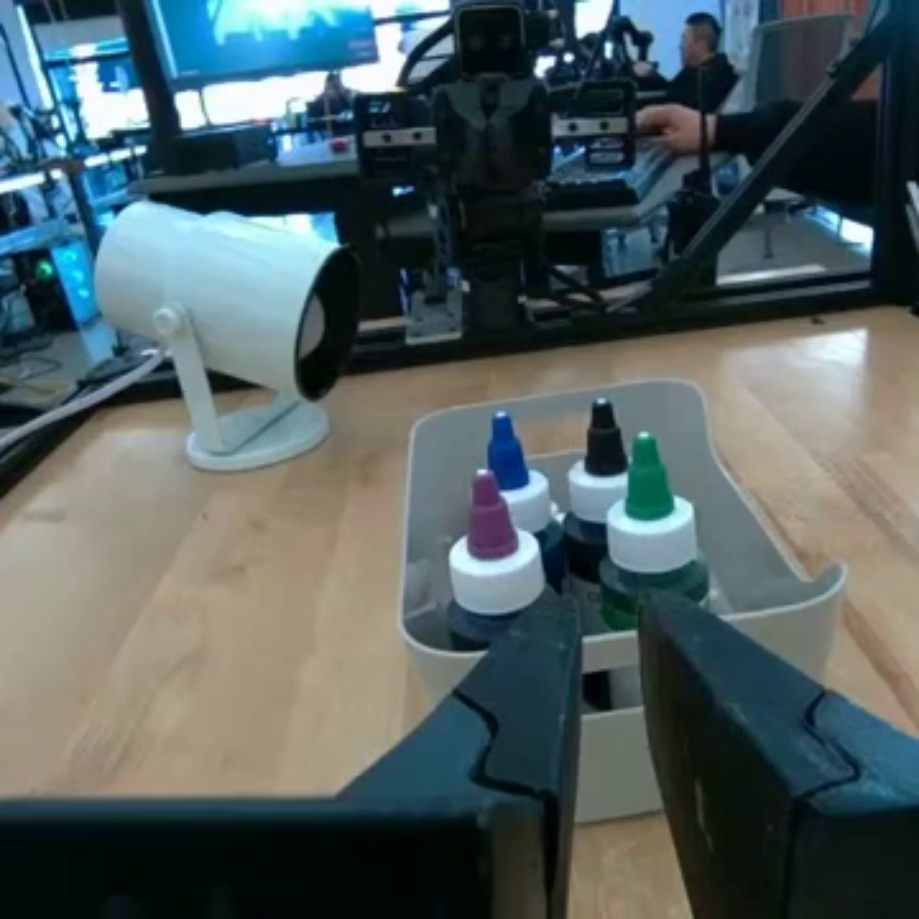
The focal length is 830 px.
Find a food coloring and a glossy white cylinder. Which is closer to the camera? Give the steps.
Food coloring: pixel (493, 575), depth ≈ 24.4 cm
Glossy white cylinder: pixel (225, 292), depth ≈ 53.0 cm
Comparison: 24.4 < 53.0
Closer: food coloring
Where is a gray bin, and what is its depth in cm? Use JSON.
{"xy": [787, 613], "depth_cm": 24.9}
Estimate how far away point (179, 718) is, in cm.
35.8
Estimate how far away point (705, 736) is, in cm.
7.8
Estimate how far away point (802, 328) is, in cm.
73.4
